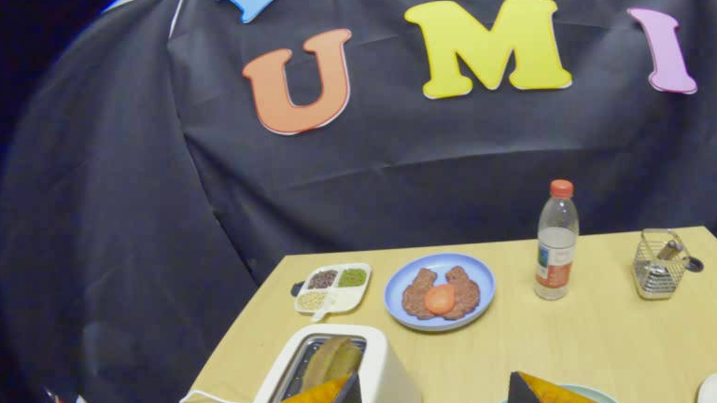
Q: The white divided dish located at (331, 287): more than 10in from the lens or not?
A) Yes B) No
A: A)
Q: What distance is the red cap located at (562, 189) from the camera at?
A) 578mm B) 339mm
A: B)
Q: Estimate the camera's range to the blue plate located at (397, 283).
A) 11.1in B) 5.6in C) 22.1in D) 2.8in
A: C)
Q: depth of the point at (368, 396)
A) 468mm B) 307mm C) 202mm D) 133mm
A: C)
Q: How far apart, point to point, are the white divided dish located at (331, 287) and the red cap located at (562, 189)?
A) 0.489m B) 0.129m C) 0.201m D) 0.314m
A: A)
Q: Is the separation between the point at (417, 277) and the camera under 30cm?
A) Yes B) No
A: B)
